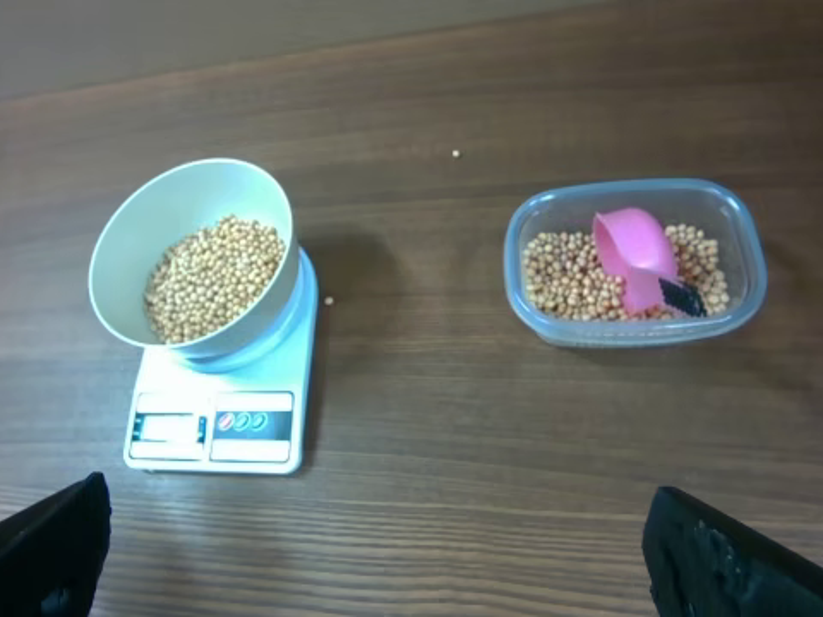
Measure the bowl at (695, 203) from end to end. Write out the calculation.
Physical span ≈ 16.1 cm
Opposite edges: (504, 274), (762, 252)
Span in the image = sqrt((762 - 504)^2 + (274 - 252)^2) = 259 px
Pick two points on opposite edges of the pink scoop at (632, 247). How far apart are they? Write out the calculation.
Physical span ≈ 6.7 cm
Opposite edges: (620, 209), (652, 305)
Span in the image = sqrt((652 - 620)^2 + (305 - 209)^2) = 101 px
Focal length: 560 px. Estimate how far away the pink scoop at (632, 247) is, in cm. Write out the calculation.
Depth = focal length * physical span / span in the image = 560 * 6.7 / 101 = 37.1 cm
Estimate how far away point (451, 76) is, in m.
0.583
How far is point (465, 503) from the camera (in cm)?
39.4
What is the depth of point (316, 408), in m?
0.451
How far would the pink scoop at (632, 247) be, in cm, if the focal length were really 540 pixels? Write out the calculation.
Depth = focal length * physical span / span in the image = 540 * 6.7 / 101 = 35.8 cm
